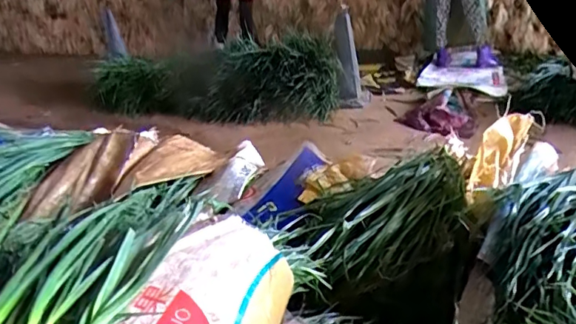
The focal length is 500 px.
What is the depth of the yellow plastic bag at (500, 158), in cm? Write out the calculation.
Opposite edges: (507, 114), (471, 204)
True size: about 21.6 cm
Apparent size = sqrt((507 - 471)^2 + (204 - 114)^2) = 97 px
Distance from the camera = focal length * true size / apparent size = 500 * 21.6 / 97 = 111.3 cm
